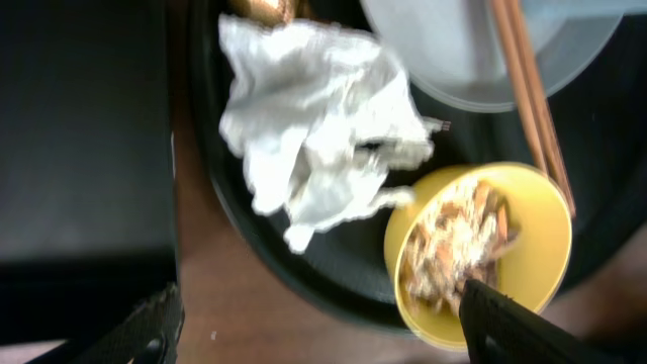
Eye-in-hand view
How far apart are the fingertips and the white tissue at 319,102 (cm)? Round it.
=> 9 centimeters
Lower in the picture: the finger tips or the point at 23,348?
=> the point at 23,348
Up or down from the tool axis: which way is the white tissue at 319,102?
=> up
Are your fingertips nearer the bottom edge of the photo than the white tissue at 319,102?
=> yes
